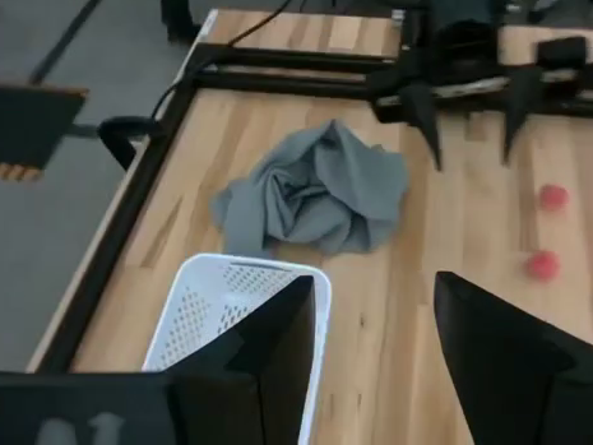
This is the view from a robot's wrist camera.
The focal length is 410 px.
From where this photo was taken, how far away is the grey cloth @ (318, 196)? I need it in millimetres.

About 494mm.

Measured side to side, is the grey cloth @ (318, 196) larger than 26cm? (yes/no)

No.

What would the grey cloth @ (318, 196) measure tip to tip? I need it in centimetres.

About 22.5cm.

